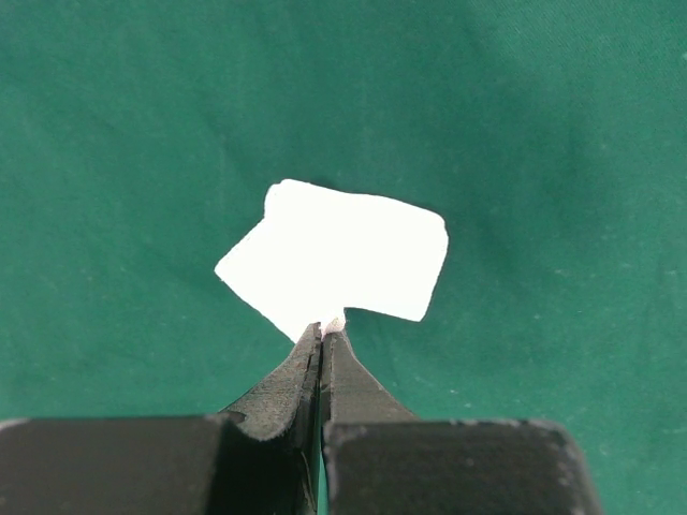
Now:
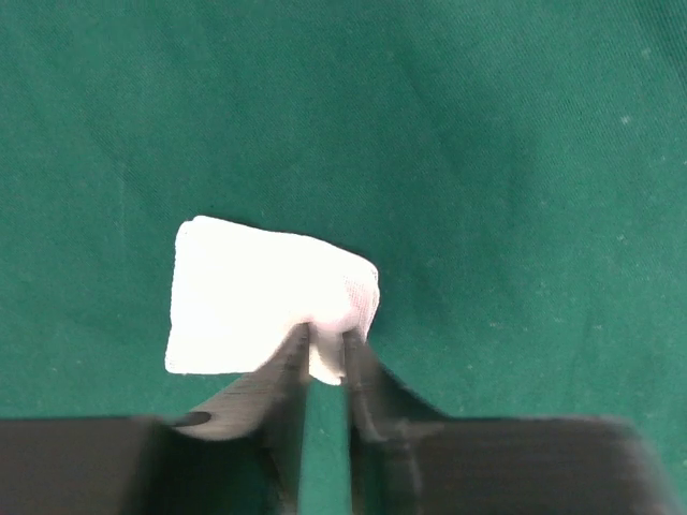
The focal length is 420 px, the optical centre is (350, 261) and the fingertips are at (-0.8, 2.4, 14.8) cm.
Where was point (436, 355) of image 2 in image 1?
[503, 306]
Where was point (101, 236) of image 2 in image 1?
[205, 201]
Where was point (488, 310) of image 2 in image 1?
[553, 257]
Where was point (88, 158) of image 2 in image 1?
[196, 133]
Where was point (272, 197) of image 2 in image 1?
[347, 158]
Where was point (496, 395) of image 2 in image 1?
[565, 346]
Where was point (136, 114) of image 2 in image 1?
[234, 92]
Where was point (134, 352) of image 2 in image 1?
[228, 308]
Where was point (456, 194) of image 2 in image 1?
[516, 143]
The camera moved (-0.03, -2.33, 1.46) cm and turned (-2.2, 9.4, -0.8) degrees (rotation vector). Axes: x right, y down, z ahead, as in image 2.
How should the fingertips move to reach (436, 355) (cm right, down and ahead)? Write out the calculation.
Same point in image 1: (503, 306)
Lens distortion: small
Without the rotation = (503, 306) rotated by (2.2, -9.4, 0.8) degrees = (428, 290)
Shift in y = 290 - 355 = -65 px
Pixels from centre = 290 - 261 = 29 px
Depth = (focal length * move down - pixels from centre * move ahead) / shift = (420 * (-2.33) - 29 * 1.46) / (-65) = (-978.6 - 42.34) / (-65) = -1020.94 / (-65) = 15.7 cm
Right of the camera = (x - centre x) * depth / focal length = (436 - 350) * 15.7 / 420 = 3.2 cm
Down from the camera = (y - centre y) * depth / focal length = (355 - 261) * 15.7 / 420 = 3.5 cm
From the fingertips = (right, down, depth) - fingertips = (3.2, 3.5, 15.7) - (-0.8, 2.4, 14.8) = (4.0, 1.1, 0.9) cm
Between the fingers? maybe
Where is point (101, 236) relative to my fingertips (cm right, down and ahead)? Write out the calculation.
Same point in image 1: (205, 201)
Lens distortion: small
Without the rotation = (205, 201) rotated by (2.2, -9.4, 0.8) degrees = (122, 177)
Shift in y = 177 - 236 = -59 px
Pixels from centre = 177 - 261 = -84 px
Depth = (focal length * move down - pixels from centre * move ahead) / shift = (420 * (-2.33) - (-84) * 1.46) / (-59) = (-978.6 - (-122.64)) / (-59) = -855.96 / (-59) = 14.5 cm
Right of the camera = (x - centre x) * depth / focal length = (101 - 350) * 14.5 / 420 = -8.6 cm
Down from the camera = (y - centre y) * depth / focal length = (236 - 261) * 14.5 / 420 = -0.9 cm
From the fingertips = (right, down, depth) - fingertips = (-8.6, -0.9, 14.5) - (-0.8, 2.4, 14.8) = (-7.8, -3.3, -0.3) cm
Between the fingers? no
